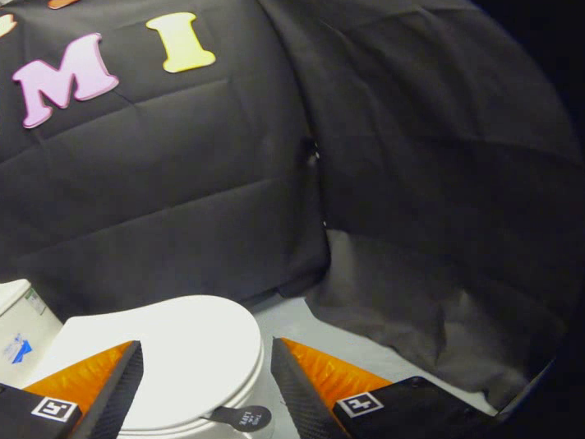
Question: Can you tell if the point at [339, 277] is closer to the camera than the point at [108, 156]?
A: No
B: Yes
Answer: A

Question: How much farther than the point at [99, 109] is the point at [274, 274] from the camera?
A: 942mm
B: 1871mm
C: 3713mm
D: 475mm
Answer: D

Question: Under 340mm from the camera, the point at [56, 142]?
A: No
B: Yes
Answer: A

